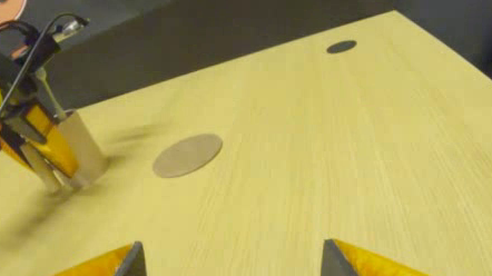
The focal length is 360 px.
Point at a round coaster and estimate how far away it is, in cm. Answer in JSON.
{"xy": [190, 154], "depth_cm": 42.4}
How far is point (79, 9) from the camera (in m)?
0.818
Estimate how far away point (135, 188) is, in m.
0.388
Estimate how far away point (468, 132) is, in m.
0.250
